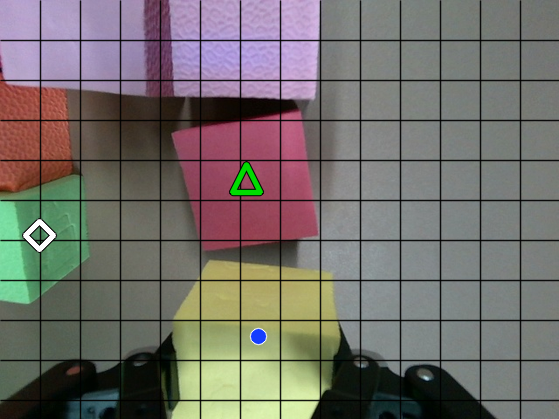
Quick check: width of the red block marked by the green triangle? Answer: 0.059 m
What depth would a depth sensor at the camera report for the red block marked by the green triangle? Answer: 0.162 m
